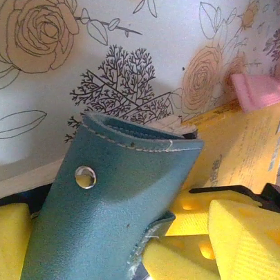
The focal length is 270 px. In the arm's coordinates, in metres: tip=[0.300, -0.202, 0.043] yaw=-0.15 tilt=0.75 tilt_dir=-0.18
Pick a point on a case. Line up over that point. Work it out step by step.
Case: pixel (112, 189)
Where the gripper would land: (119, 213)
Error right in the image ≈ -0.004 m
Error up in the image ≈ 0.015 m
Image right, in the arm's axes = (cos(yaw), sin(yaw)) = (cos(-0.15), sin(-0.15)) = (0.989, -0.149)
Image up, in the arm's axes = (-sin(yaw), cos(yaw)) = (0.149, 0.989)
Move = error right × image right + error up × image up = -0.004 × (0.989, -0.149) + 0.015 × (0.149, 0.989) = (-0.002, 0.015) m
Goal = tip + move = (0.300, -0.202) + (-0.002, 0.015) = (0.298, -0.187) m
Distance to move = √((-0.002)² + 0.015²) = 0.015 m
Lined up before moving (within 0.02 m)? 0.015 < 0.02, so yes
